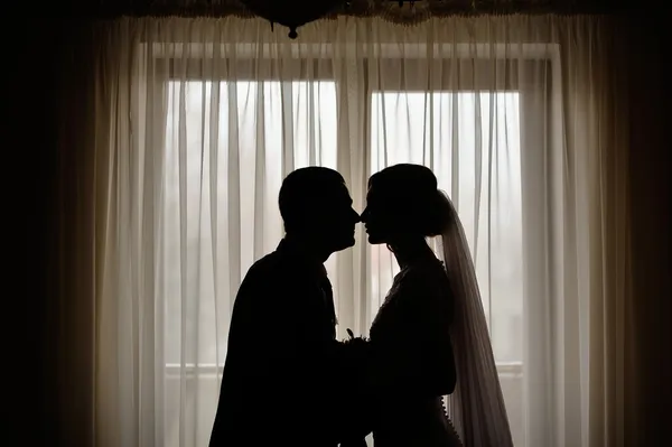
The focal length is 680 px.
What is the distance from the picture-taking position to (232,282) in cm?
266

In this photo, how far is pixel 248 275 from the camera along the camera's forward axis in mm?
1985

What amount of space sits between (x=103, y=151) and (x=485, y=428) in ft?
5.82

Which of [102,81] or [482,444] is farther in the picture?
[102,81]

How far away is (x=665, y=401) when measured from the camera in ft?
8.71

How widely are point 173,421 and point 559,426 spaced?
1.51 metres

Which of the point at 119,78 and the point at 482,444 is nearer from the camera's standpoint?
the point at 482,444

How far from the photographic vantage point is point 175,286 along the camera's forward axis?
2707 mm

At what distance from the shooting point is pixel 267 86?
2.74m

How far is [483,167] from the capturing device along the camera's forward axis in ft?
8.89

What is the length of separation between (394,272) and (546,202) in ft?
2.20

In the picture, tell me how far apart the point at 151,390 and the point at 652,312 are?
198cm

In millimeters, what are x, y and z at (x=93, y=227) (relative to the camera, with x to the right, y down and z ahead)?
(-954, 18, 2678)

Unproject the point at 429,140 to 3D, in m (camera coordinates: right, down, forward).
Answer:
(0.37, -0.33, 2.68)

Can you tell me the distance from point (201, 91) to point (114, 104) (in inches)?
13.7

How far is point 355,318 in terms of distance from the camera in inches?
104

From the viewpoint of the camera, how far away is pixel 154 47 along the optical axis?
276 cm

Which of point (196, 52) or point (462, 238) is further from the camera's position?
point (196, 52)

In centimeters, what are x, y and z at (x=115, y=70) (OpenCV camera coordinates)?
(-88, -62, 273)

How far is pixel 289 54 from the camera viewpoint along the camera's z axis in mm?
2715

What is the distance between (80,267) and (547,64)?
2034 mm
